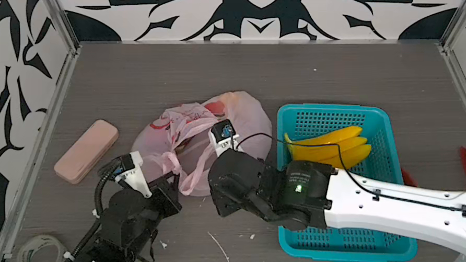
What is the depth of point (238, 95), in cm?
102.5
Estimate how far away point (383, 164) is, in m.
0.907
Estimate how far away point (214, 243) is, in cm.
85.8
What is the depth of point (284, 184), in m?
0.528
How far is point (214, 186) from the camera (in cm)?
54.9
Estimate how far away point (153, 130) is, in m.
0.941
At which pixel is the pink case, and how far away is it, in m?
(76, 162), 0.944 m
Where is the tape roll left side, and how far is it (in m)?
(32, 243), 0.814 m
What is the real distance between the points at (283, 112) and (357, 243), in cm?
32.8
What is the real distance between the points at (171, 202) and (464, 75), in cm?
98.6
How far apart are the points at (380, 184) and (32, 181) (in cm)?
86.9
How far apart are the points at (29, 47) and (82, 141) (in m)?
0.306
